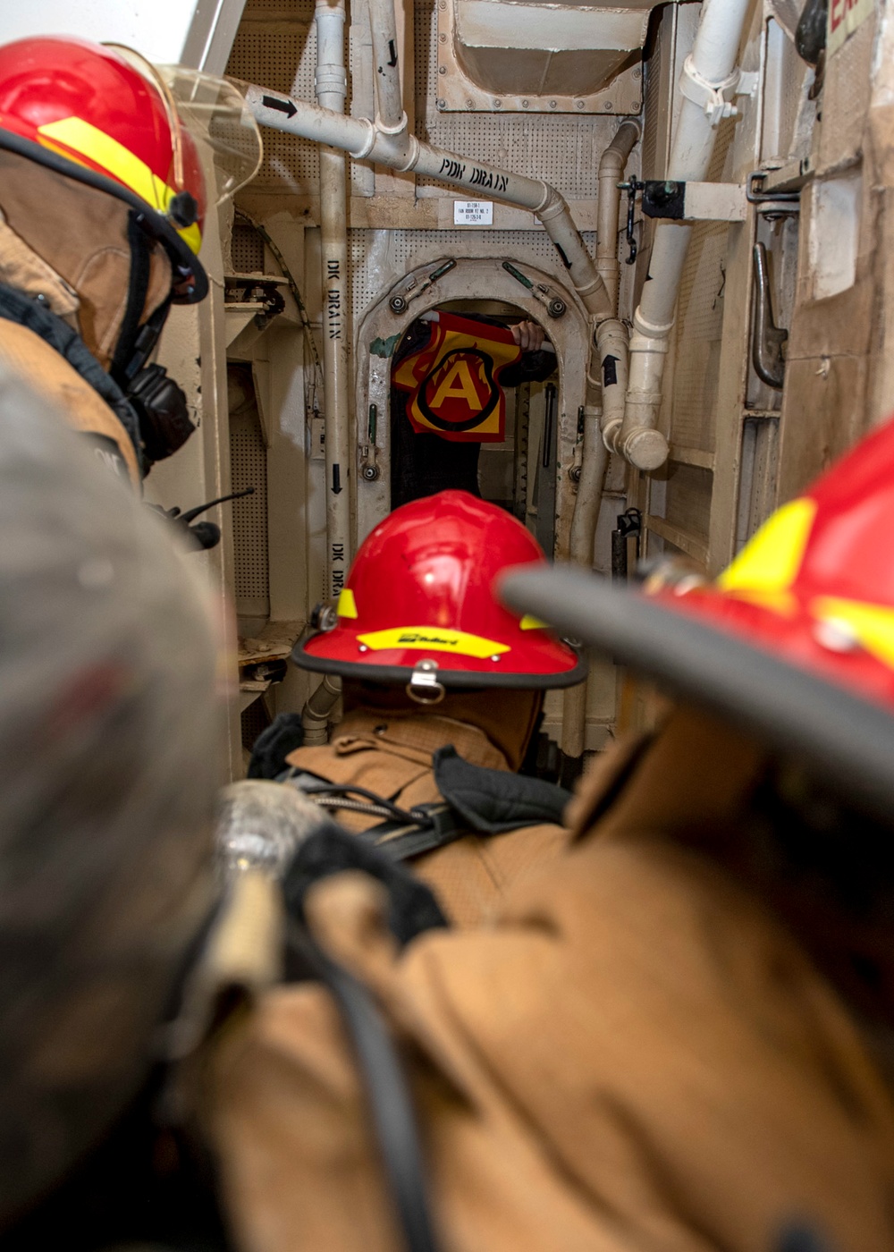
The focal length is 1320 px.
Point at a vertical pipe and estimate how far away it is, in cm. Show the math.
Location: (611, 407)
Endpoints: (571, 767), (626, 122)
Size in the image = sqrt((626 - 571)^2 + (767 - 122)^2) = 647 px
Actual size: about 218.1 cm
Depth = focal length * actual size / size in the image = 1320 * 218.1 / 647 = 445.0 cm
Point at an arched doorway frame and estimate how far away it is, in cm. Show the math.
Location: (391, 334)
Endpoints: (356, 454), (571, 290)
Size in the image = sqrt((571 - 356)^2 + (454 - 290)^2) = 270 px
Actual size: about 94.4 cm
Depth = focal length * actual size / size in the image = 1320 * 94.4 / 270 = 461.5 cm
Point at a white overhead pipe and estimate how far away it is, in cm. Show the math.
Location: (443, 172)
Endpoints: (237, 81), (609, 300)
Size in the image = sqrt((609 - 237)^2 + (300 - 81)^2) = 432 px
Actual size: about 134.0 cm
Depth = focal length * actual size / size in the image = 1320 * 134.0 / 432 = 409.4 cm
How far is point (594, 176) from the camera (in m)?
4.465
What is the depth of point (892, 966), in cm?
149.4
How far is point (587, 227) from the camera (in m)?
4.485
